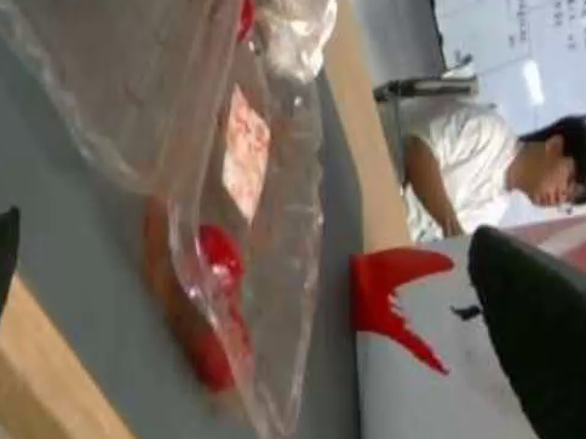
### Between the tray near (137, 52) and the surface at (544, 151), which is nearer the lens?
the tray near (137, 52)

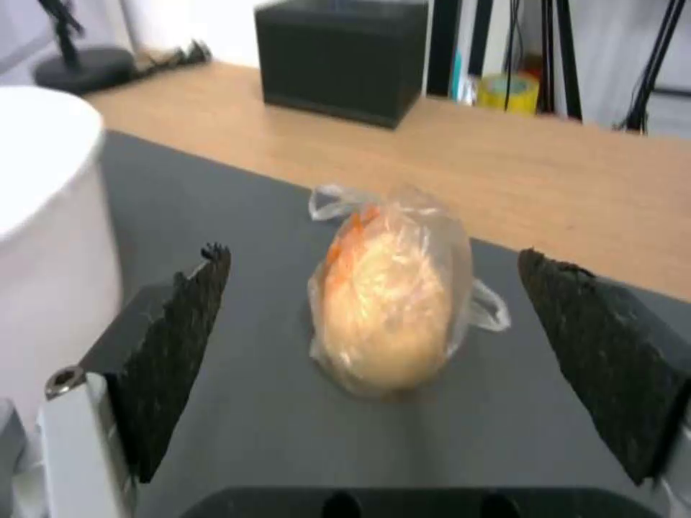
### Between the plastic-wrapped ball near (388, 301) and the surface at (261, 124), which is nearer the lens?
the plastic-wrapped ball near (388, 301)

